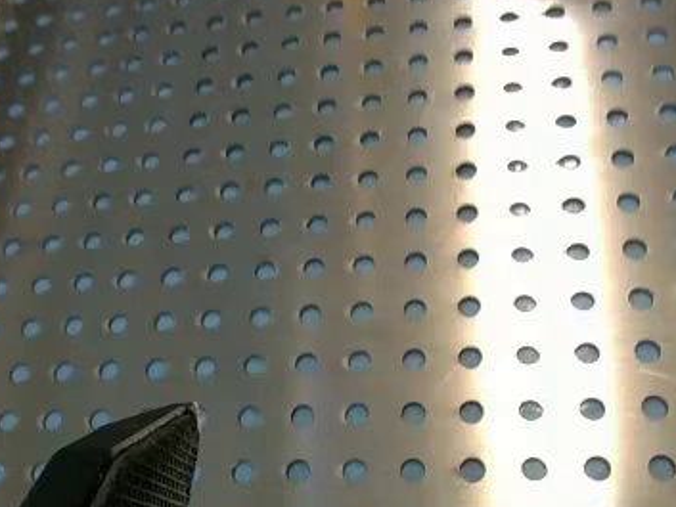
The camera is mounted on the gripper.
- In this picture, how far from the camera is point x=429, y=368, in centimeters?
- 22.8 centimeters
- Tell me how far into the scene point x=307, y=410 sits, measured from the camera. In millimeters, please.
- 232 millimeters
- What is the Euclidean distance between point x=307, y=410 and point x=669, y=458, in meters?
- 0.106 meters
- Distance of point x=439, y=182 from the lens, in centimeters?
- 26.2 centimeters
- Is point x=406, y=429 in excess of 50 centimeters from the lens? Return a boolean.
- False
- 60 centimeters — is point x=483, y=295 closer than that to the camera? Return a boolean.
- True
